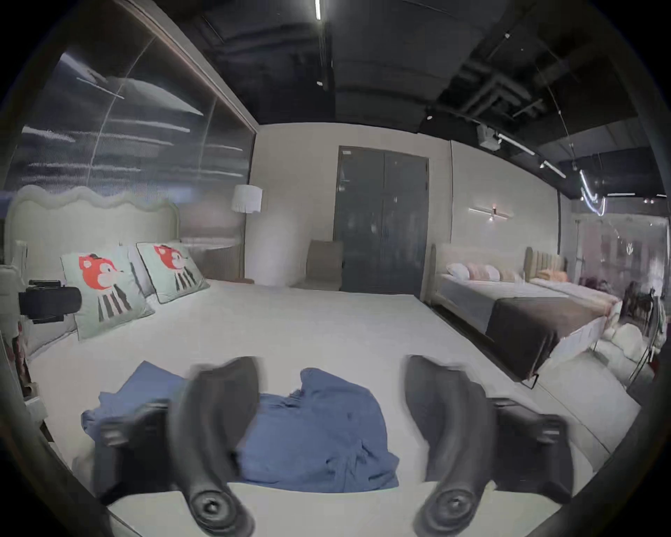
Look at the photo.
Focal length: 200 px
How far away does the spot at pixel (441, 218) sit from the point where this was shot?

Approximately 282 cm.

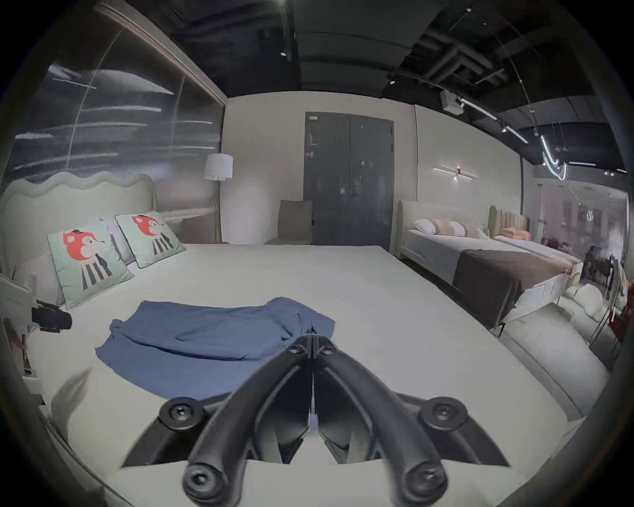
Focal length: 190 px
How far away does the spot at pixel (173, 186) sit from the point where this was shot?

Approximately 158 cm.

